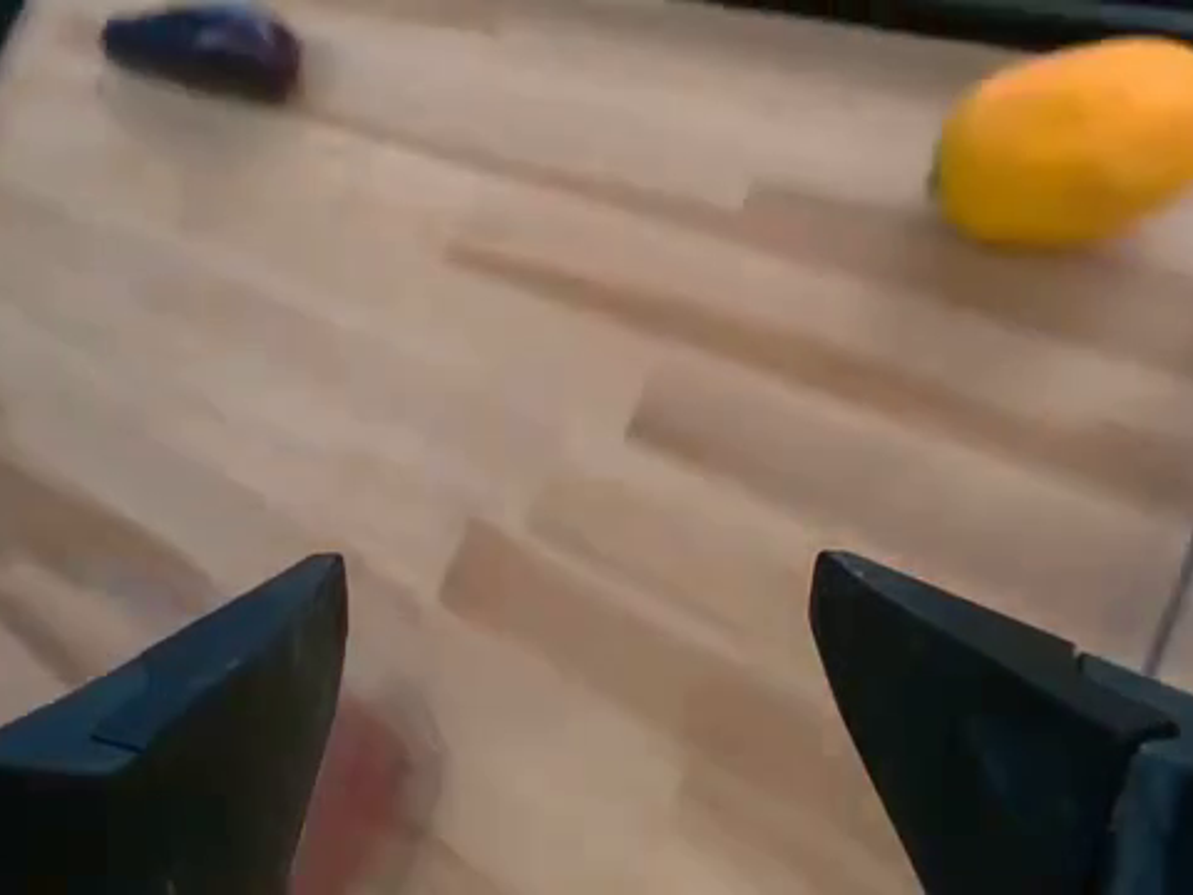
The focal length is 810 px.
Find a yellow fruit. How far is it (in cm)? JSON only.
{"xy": [1104, 123], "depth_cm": 22.2}
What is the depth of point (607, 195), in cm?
33.5
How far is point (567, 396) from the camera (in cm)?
32.6
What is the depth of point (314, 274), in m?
0.39
